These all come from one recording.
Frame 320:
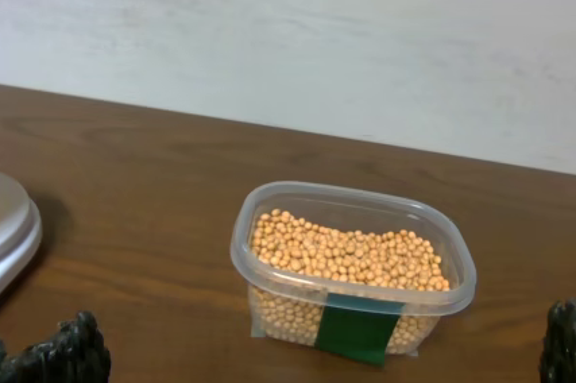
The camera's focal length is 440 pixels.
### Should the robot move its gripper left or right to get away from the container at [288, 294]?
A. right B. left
A.

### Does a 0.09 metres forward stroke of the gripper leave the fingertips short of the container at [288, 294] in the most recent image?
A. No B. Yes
B.

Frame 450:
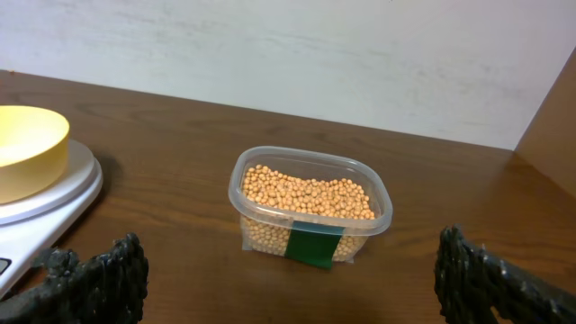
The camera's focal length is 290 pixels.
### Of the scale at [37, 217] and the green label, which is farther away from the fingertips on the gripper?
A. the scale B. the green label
A.

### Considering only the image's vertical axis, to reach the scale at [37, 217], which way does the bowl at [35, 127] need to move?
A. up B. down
B.

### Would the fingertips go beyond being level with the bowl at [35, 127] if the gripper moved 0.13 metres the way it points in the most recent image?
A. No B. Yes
A.

